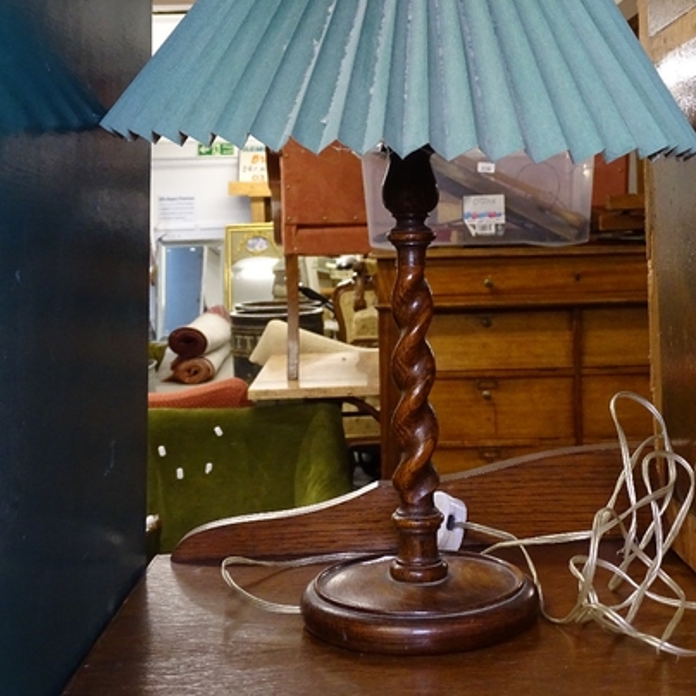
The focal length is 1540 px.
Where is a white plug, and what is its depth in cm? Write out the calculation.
Pixel: (450, 521)
Edges: (447, 493), (450, 548)
Apparent size = sqrt((450 - 447)^2 + (548 - 493)^2) = 55 px
Real size ≈ 4.3 cm
Depth = focal length * real size / apparent size = 1540 * 4.3 / 55 = 120.4 cm
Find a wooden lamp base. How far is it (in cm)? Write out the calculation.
Pixel: (419, 571)
Edges: (412, 154), (419, 653)
Apparent size = sqrt((419 - 412)^2 + (653 - 154)^2) = 499 px
Real size ≈ 34.3 cm
Depth = focal length * real size / apparent size = 1540 * 34.3 / 499 = 105.9 cm
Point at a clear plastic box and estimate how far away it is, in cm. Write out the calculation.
Pixel: (495, 200)
Edges: (366, 198), (591, 202)
Apparent size = sqrt((591 - 366)^2 + (202 - 198)^2) = 225 px
Real size ≈ 43.2 cm
Depth = focal length * real size / apparent size = 1540 * 43.2 / 225 = 295.7 cm
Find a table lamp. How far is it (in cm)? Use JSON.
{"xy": [414, 81], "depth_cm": 93.0}
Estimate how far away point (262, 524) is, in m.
1.231
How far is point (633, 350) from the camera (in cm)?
294.7
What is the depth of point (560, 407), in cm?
291.9
